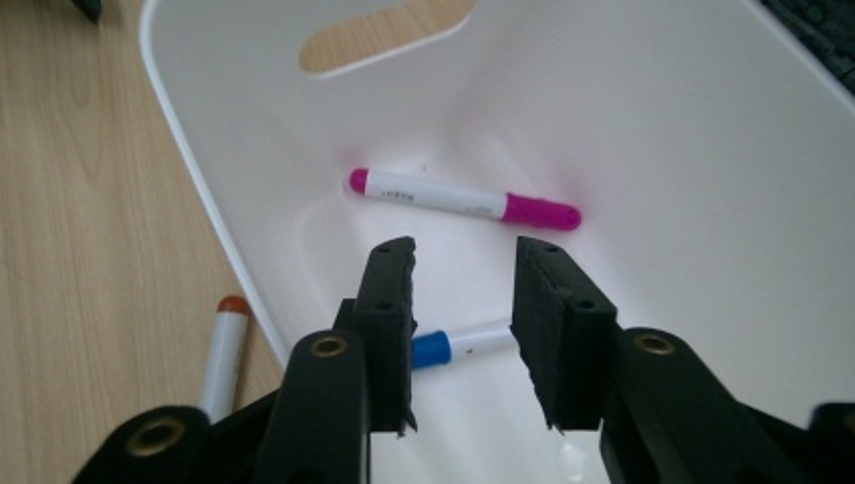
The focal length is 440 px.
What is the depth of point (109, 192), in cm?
23.6
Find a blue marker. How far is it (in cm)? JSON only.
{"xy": [454, 343], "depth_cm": 23.5}
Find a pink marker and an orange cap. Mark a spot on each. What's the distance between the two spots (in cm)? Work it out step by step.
Pink marker: pixel (458, 198), depth ≈ 25.2 cm
Orange cap: pixel (226, 341), depth ≈ 21.6 cm
Offset across the image ≈ 13.9 cm
Depth offset = 25.2 - 21.6 = 3.6 cm
Total distance = sqrt(offset across the image^2 + depth offset^2) = sqrt(13.9^2 + 3.6^2) = 14.4 cm
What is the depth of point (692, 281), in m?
0.218
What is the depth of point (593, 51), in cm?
20.5
